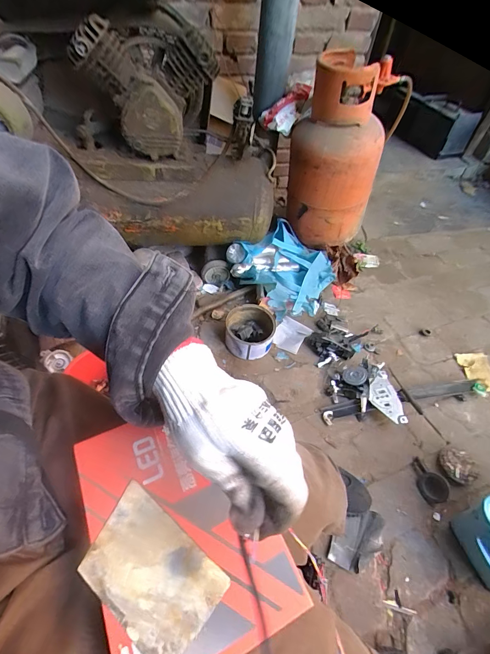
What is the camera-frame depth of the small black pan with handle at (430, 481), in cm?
80.0
